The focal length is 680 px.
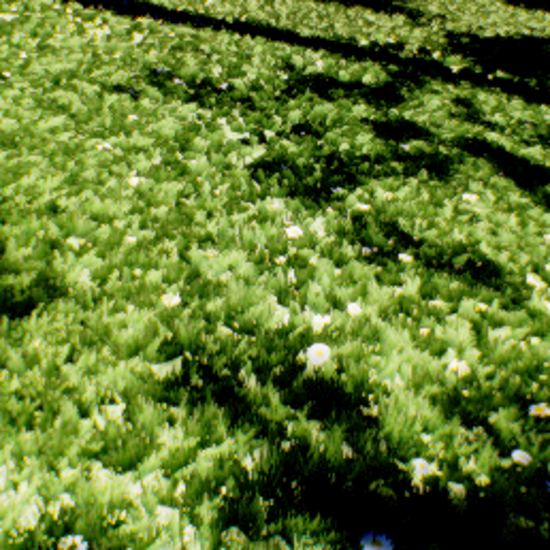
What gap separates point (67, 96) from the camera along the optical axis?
407cm

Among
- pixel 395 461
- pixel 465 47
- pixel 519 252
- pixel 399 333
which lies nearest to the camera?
pixel 395 461

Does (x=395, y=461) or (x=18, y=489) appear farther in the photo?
(x=395, y=461)

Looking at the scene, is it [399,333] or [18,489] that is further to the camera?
[399,333]

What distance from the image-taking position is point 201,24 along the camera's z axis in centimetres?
651

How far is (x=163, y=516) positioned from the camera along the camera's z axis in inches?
73.3

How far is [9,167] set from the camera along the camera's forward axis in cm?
306

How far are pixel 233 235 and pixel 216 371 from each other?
832mm

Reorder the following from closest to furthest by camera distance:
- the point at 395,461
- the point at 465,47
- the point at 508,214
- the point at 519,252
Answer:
the point at 395,461, the point at 519,252, the point at 508,214, the point at 465,47

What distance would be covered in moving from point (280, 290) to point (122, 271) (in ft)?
1.94

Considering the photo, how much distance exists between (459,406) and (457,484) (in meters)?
0.24

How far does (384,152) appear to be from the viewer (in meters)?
3.91

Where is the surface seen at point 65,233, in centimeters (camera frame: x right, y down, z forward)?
(-84, -18, 278)

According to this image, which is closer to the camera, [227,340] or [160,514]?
[160,514]

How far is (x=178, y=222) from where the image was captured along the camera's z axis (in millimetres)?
2900

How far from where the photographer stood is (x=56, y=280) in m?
2.45

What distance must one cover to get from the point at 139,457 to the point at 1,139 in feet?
6.68

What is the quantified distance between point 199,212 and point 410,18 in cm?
720

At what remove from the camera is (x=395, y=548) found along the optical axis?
1.88 m

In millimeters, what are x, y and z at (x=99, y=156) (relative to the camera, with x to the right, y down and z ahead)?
(-871, -598, 3365)

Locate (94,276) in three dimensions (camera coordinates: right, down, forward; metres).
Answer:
(-0.65, -0.01, 2.54)

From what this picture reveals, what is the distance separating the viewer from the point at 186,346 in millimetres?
2352

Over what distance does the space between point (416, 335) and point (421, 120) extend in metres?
2.46
